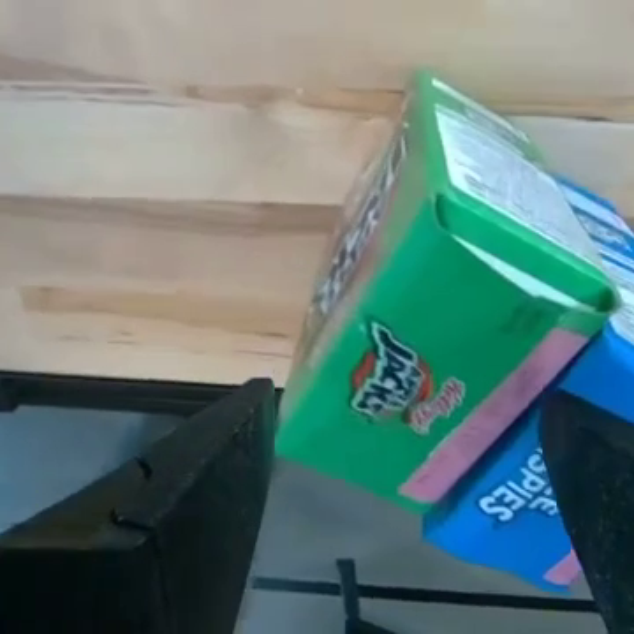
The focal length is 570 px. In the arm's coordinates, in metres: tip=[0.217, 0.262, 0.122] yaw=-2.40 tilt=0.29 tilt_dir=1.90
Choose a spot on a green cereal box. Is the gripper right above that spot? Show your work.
Green cereal box: pixel (464, 296)
Where the gripper would land: (409, 392)
Error right in the picture ≈ 0.008 m
Error up in the picture ≈ 0.022 m
Picture right, in the arm's axes = (cos(yaw), sin(yaw)) = (cos(-2.40), sin(-2.40)) = (-0.737, -0.675)
Picture up, in the arm's axes = (-sin(yaw), cos(yaw)) = (0.675, -0.737)
Move = error right * picture right + error up * picture up = 0.008 * (-0.737, -0.675) + 0.022 * (0.675, -0.737) = (0.009, -0.022) m
New position = tip + move = (0.217, 0.262) + (0.009, -0.022) = (0.226, 0.240) m
Distance to move = sqrt(0.009^2 + (-0.022)^2) = 0.024 m
Lined up (within 0.02 m)? 0.024 >= 0.02, so no
